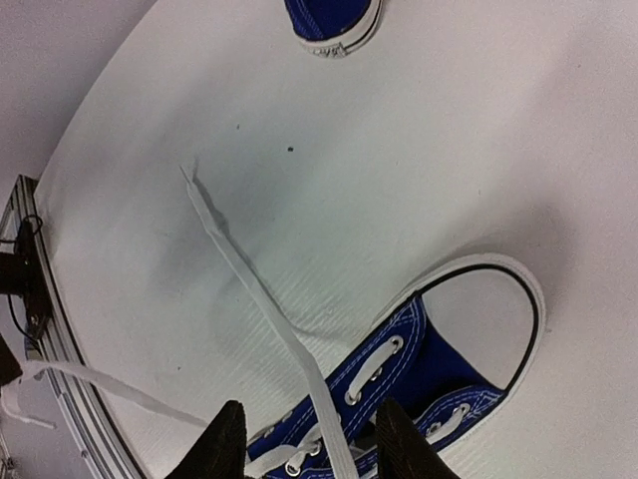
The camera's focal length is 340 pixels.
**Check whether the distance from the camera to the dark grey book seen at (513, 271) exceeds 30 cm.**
I can't find the dark grey book in this picture.

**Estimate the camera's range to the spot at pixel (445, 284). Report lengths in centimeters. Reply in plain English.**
It's roughly 16.4 cm from the lens.

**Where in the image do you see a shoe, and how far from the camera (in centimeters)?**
(444, 374), 15.0 cm

